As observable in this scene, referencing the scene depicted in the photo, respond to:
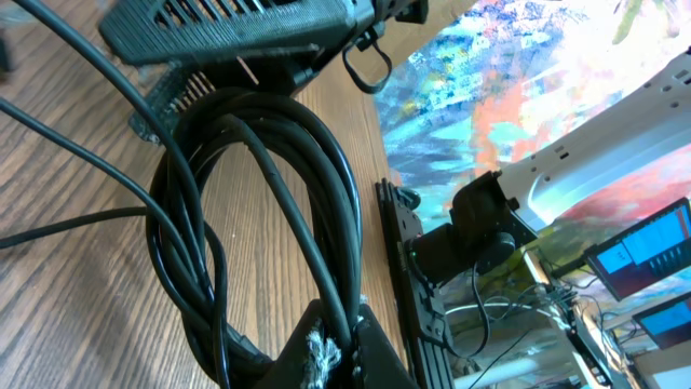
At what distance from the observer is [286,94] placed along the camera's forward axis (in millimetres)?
198

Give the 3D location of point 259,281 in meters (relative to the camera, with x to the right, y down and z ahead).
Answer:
(-0.069, 0.068, 0.279)

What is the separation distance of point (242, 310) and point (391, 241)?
0.259 metres

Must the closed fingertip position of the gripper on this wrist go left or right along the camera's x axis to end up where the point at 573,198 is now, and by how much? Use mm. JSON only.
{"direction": "right", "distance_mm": 228}

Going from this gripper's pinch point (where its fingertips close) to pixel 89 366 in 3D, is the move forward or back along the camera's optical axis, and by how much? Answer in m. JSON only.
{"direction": "forward", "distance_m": 0.074}

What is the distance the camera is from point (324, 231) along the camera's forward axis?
0.291ft

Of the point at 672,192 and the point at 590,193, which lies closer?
the point at 590,193

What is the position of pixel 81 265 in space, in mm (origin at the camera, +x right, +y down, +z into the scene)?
(-144, 38, 189)

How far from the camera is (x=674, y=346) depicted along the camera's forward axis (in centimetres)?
173.6

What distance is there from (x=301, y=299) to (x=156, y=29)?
0.795ft

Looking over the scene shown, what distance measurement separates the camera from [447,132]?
1.035 metres

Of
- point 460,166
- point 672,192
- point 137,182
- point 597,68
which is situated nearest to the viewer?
point 137,182

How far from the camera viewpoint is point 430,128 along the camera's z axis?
102.0 centimetres

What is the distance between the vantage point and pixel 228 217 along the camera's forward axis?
0.288 meters

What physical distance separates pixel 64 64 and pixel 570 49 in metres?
1.031

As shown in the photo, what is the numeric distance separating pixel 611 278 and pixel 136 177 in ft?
5.597

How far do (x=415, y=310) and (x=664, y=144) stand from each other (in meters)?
0.281

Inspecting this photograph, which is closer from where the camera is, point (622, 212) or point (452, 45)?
point (452, 45)

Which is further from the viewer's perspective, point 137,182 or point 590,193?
point 590,193

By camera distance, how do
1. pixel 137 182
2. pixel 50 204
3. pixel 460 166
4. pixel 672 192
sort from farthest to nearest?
1. pixel 672 192
2. pixel 460 166
3. pixel 137 182
4. pixel 50 204

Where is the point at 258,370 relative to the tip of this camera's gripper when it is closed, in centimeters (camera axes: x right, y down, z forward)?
(-2.8, 2.3, 1.8)

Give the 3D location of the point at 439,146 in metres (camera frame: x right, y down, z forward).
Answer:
(0.286, -0.149, 1.074)

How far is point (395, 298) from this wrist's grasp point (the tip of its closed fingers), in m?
0.344

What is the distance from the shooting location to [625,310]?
5.735 feet

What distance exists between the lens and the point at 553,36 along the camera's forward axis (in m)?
0.850

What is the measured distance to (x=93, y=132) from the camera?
0.233 metres

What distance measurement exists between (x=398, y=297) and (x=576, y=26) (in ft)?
2.736
